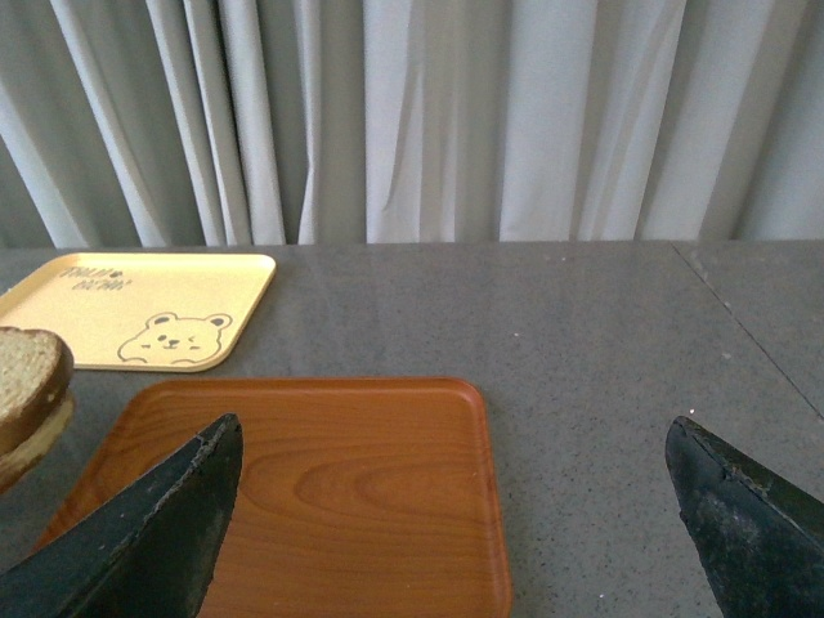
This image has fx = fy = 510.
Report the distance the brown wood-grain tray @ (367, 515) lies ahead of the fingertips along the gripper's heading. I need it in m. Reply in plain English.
Only counting the approach direction, the brown wood-grain tray @ (367, 515) is forward of the fingertip plane by 0.160 m.
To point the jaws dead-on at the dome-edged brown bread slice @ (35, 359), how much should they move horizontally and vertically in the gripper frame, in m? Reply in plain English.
To center the dome-edged brown bread slice @ (35, 359) on the tool axis, the gripper moves 0.262 m to the left and 0.127 m down.
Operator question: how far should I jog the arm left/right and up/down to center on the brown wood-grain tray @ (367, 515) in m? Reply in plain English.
Before approaching the brown wood-grain tray @ (367, 515), the arm must first move 0.039 m to the left and 0.226 m down.
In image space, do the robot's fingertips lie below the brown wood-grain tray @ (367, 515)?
No.
